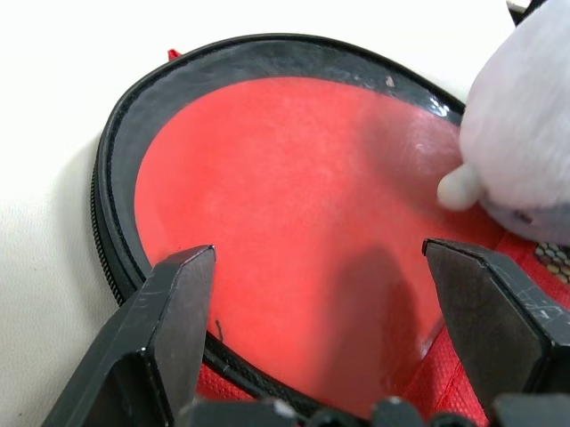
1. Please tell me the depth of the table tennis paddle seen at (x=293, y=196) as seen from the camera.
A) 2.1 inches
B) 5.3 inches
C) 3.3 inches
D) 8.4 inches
B) 5.3 inches
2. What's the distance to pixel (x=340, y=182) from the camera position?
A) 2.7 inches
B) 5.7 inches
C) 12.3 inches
B) 5.7 inches
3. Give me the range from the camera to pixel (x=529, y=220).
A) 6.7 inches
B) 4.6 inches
B) 4.6 inches
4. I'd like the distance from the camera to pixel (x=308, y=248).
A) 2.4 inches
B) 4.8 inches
B) 4.8 inches
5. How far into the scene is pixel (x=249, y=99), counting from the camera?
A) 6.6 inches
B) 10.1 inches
A) 6.6 inches
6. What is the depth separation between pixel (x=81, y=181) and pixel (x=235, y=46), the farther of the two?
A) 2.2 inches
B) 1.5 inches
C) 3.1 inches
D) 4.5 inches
A) 2.2 inches
